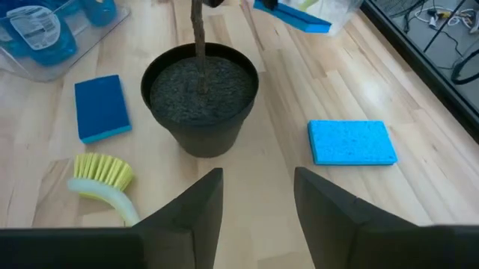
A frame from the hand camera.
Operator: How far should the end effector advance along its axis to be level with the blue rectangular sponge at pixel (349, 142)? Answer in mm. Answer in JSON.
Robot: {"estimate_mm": 195}
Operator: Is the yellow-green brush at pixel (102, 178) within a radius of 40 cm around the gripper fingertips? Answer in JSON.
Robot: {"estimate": true}
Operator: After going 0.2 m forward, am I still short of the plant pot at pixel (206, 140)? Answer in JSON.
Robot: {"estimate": false}
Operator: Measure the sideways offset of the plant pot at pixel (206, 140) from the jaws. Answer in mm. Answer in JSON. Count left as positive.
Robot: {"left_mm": 43}
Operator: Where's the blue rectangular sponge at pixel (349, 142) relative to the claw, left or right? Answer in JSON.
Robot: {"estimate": "right"}
